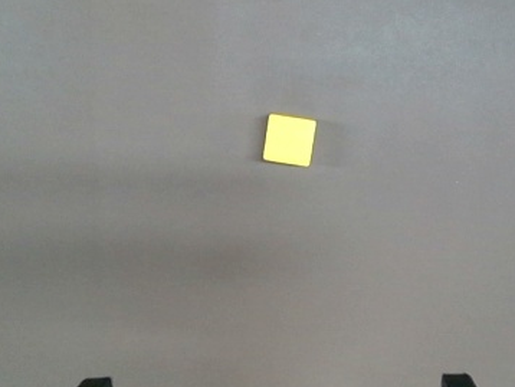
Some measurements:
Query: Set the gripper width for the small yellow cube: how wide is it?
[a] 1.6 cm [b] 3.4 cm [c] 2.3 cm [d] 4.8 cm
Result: d
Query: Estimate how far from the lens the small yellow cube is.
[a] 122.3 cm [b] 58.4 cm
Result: b
